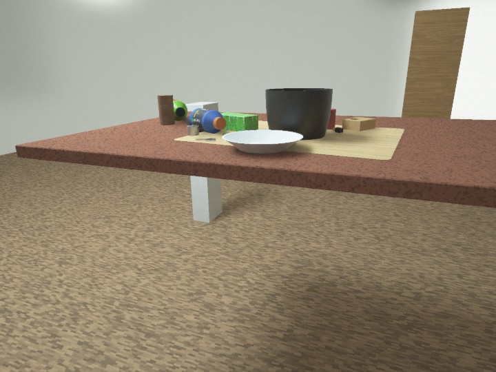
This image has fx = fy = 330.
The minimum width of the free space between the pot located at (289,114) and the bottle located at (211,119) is 10.0 cm.
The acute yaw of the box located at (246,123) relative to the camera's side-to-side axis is 43 deg.
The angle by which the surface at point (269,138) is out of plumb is 60 deg.
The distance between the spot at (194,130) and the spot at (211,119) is 4.9 cm.
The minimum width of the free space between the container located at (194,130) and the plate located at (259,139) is 14.1 cm.
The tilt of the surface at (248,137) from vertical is 57 deg.
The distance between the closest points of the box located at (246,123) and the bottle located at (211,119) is 1.2 cm.
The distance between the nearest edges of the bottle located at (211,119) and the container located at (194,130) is 0.8 cm.
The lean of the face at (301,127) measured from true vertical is 11 deg.
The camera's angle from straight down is 72 deg.
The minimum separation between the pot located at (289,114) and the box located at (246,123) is 5.2 cm.
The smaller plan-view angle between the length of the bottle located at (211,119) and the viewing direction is 34 deg.
